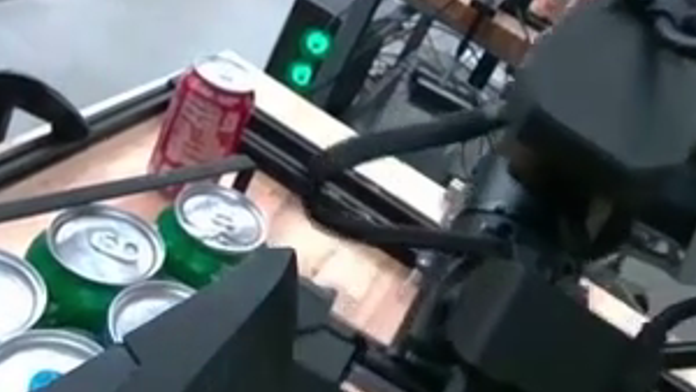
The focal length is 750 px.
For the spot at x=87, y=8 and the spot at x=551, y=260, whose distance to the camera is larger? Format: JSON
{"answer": "spot at x=87, y=8"}
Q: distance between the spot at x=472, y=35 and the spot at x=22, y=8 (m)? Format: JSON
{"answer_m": 1.64}
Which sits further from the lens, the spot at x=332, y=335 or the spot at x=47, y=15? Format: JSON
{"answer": "spot at x=47, y=15"}
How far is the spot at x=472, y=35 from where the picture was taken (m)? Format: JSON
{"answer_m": 1.71}
